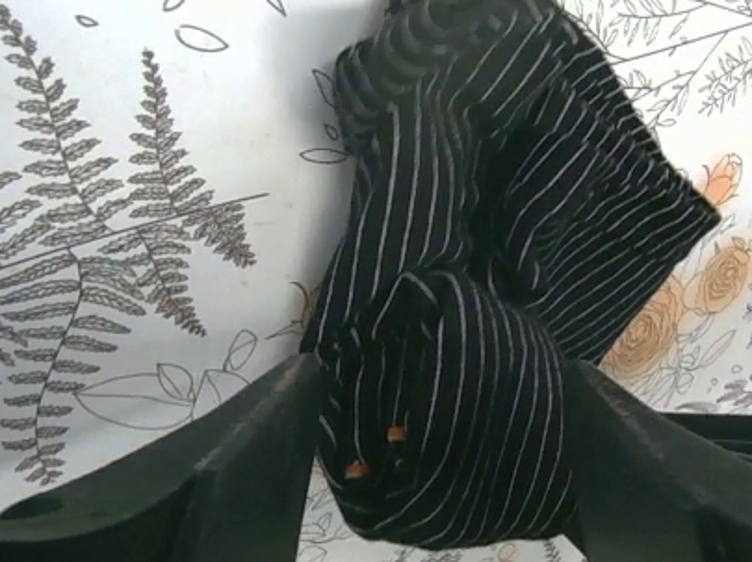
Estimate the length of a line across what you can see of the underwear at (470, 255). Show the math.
Real span ≈ 13.0 cm
Edges: (342, 514), (582, 30)
Apparent span = sqrt((582 - 342)^2 + (514 - 30)^2) = 540 px
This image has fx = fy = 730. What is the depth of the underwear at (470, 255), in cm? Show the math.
Distance = focal length * real span / apparent span = 730 * 13.0 / 540 = 17.6 cm
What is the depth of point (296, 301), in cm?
17.3
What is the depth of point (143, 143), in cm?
14.2
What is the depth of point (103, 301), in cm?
14.9
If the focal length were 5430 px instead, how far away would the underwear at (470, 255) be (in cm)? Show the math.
Distance = focal length * real span / apparent span = 5430 * 13.0 / 540 = 130.7 cm
